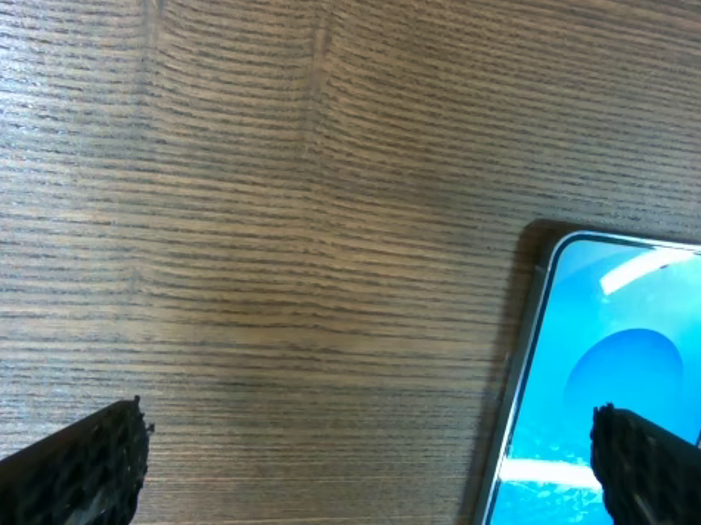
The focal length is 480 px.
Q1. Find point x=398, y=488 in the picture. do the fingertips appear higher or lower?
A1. Higher.

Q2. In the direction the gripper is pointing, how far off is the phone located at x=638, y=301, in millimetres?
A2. Approx. 48mm.

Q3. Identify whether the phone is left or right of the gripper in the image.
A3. Right.

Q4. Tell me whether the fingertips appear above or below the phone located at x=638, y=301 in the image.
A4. Below.

